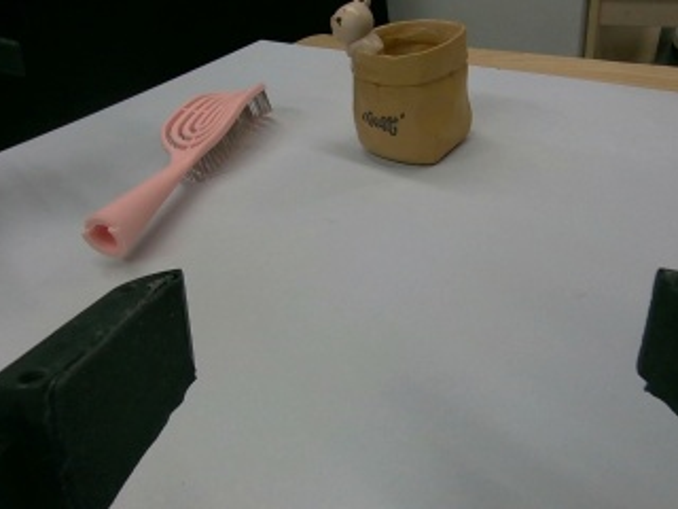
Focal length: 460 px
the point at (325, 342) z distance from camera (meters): 0.219
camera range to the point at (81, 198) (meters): 0.401
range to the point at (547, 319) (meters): 0.197
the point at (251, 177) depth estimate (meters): 0.363
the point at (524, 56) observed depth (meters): 0.468
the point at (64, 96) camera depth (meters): 1.153
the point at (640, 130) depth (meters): 0.294
